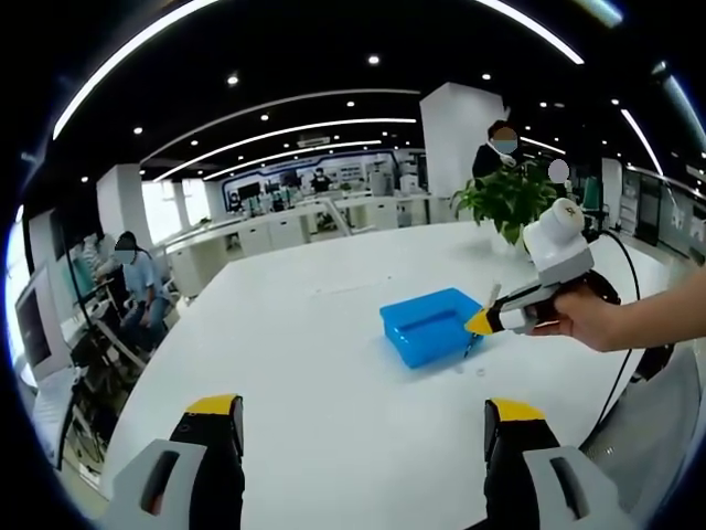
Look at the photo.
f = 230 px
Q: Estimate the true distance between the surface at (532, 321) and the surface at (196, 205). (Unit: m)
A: The real-world distance between the surface at (532, 321) and the surface at (196, 205) is approximately 6.656 meters.
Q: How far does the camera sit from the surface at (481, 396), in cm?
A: From the lens, the surface at (481, 396) is about 27.0 centimeters away.
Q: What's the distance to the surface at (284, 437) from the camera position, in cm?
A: The estimated depth of the surface at (284, 437) from the camera is 24.7 centimeters.
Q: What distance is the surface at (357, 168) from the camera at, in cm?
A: From where the picture was taken, the surface at (357, 168) is about 488.8 centimeters away.
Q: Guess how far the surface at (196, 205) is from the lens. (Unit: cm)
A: Along the camera's viewing axis, the surface at (196, 205) is 459.9 centimeters out.
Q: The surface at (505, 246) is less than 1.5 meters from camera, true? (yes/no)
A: Yes.
